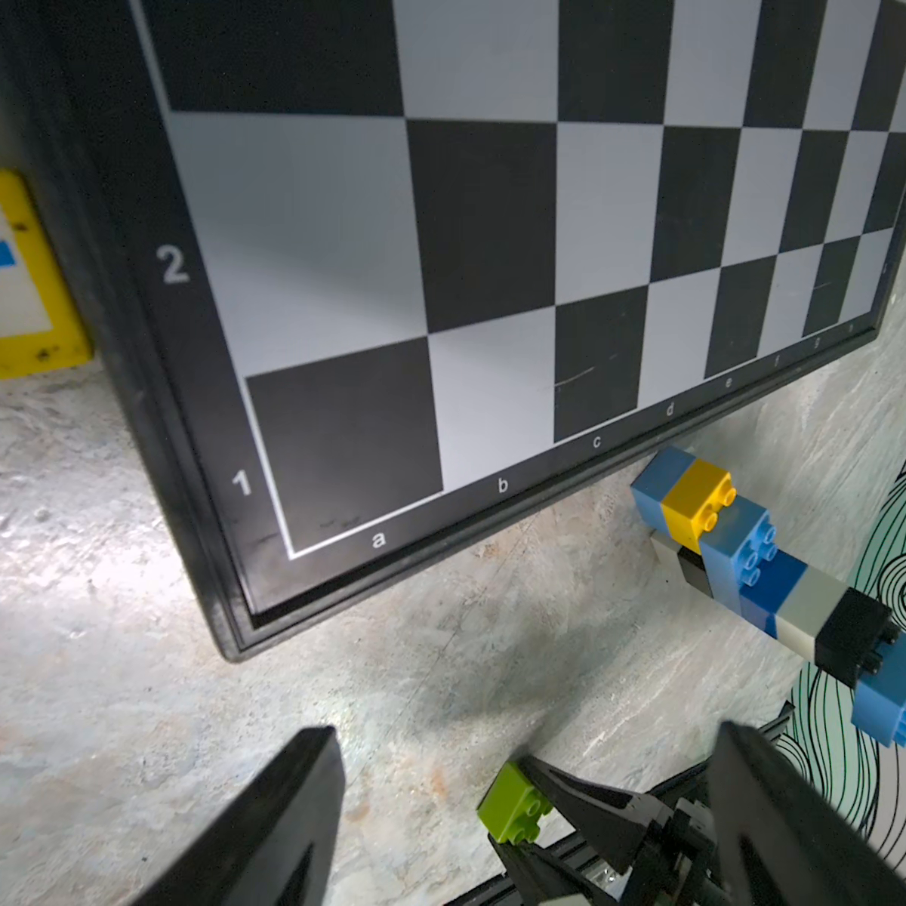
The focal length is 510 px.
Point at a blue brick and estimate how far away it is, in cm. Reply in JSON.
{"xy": [671, 463], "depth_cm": 26.4}
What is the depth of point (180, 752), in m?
0.160
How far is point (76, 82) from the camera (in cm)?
7.0
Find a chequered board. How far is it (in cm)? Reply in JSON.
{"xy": [525, 209], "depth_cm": 12.3}
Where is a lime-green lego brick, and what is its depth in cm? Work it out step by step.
Position in the image: (510, 809)
Edges: (496, 840), (531, 784)
Size in the image = sqrt((531 - 496)**2 + (840 - 784)**2) = 66 px
Physical size ~ 3.4 cm
Distance from the camera = focal length * physical size / size in the image = 510 * 3.4 / 66 = 26.3 cm
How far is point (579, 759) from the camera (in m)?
0.347
